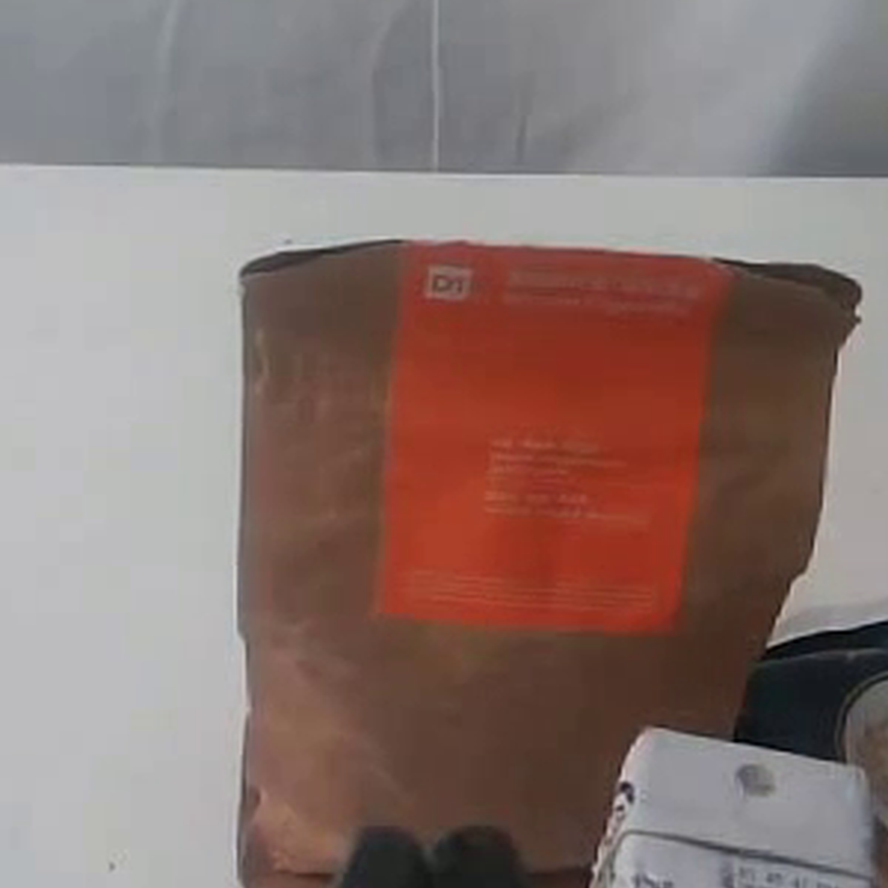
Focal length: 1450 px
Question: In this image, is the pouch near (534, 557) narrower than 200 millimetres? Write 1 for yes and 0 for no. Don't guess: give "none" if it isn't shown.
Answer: 1

